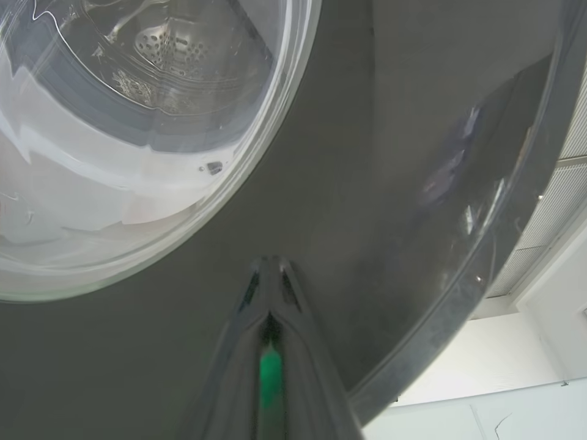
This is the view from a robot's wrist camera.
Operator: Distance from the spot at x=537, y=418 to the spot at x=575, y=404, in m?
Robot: 0.17 m.
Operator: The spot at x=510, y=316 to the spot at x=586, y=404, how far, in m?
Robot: 1.55 m.
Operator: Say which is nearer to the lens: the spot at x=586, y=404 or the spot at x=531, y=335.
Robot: The spot at x=586, y=404.
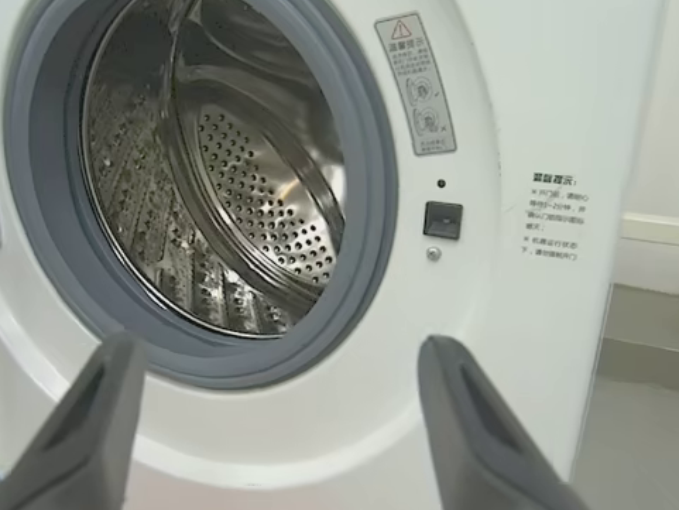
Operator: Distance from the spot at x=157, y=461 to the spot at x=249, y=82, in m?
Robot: 0.44 m.
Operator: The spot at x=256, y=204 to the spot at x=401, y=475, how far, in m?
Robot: 0.45 m.
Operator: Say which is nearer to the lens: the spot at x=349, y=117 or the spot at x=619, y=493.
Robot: The spot at x=349, y=117.
